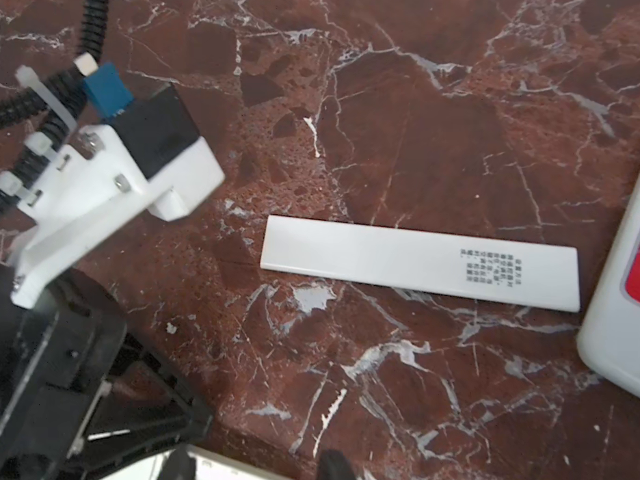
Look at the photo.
Of the two, the spot at pixel x=249, y=414 and the spot at pixel x=32, y=478, which one is farther back? Answer: The spot at pixel x=249, y=414
Range to the spot at pixel x=432, y=156? Roughly is fine. Answer: 268 millimetres
What's the z-distance of the spot at pixel x=383, y=355 from the camera? Roughly is fine. Answer: 237 millimetres
What's the camera's distance to the spot at pixel x=323, y=169? Roughly is fine. Answer: 270 millimetres
checking depth order, the spot at pixel x=51, y=204 or the spot at pixel x=556, y=95 nearer the camera? Answer: The spot at pixel x=51, y=204
Kindly provide the distance between the spot at pixel x=51, y=204 and the spot at pixel x=383, y=355. Roughly is fine. Answer: 164 millimetres
